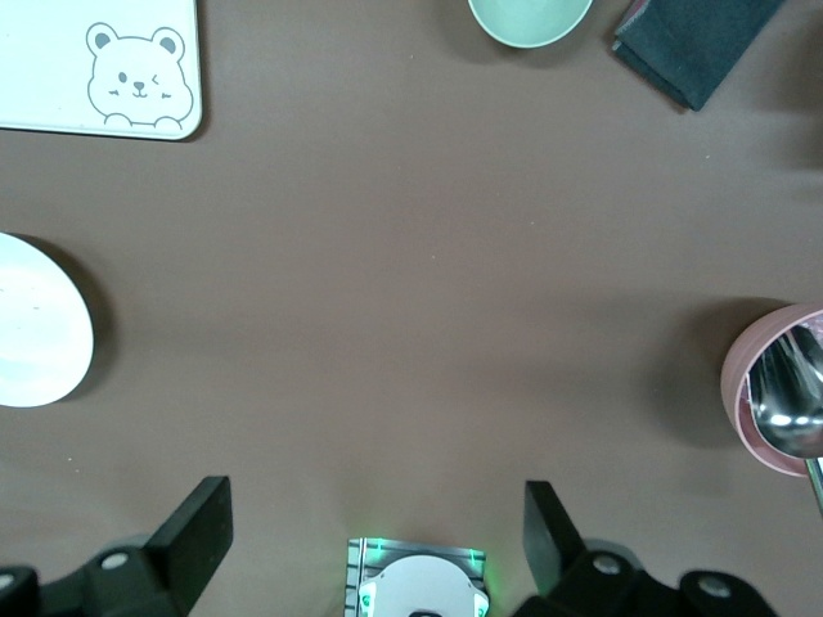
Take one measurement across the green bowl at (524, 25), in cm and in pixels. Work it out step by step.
Physical size ≈ 9.1 cm
Edge pixels: (480, 24), (578, 24)
Size in pixels = 578 − 480 = 98 px
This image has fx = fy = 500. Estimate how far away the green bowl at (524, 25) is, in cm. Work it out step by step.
Depth = focal length × physical size / size in pixels = 500 × 9.1 / 98 = 46.4 cm
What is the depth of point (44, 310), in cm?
60.6
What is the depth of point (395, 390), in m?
0.624
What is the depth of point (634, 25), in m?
0.473
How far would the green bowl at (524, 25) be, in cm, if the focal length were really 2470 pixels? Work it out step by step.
Depth = focal length × physical size / size in pixels = 2470 × 9.1 / 98 = 229.4 cm
